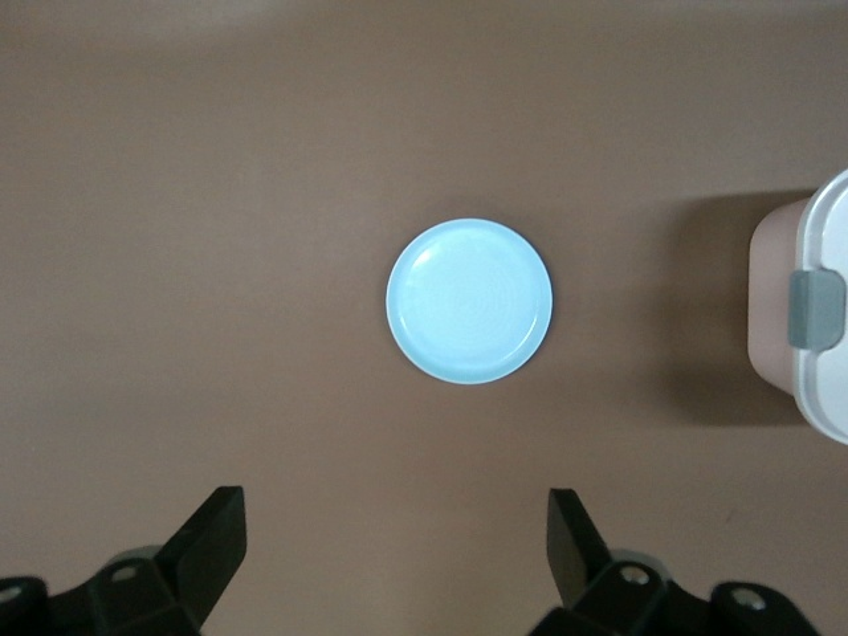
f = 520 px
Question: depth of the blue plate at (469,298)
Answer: The depth is 23.2 inches.

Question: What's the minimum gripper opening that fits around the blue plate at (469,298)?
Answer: About 7.3 inches, judging by the image.

